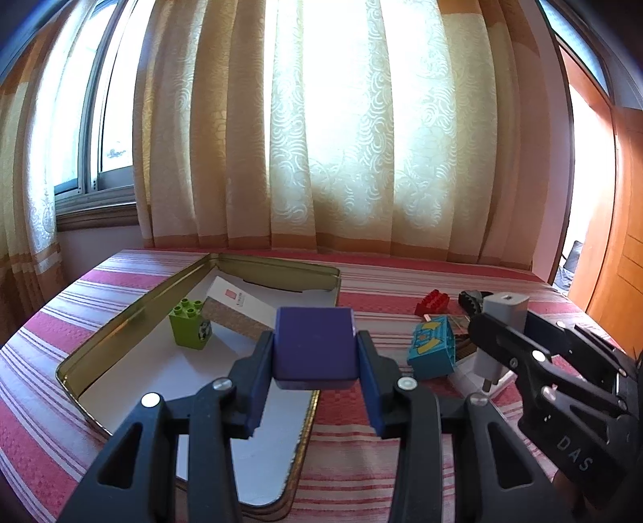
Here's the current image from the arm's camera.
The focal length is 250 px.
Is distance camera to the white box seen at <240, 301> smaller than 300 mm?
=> Yes.
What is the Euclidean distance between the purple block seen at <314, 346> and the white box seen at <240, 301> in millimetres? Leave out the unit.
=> 142
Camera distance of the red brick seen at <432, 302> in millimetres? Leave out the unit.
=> 326
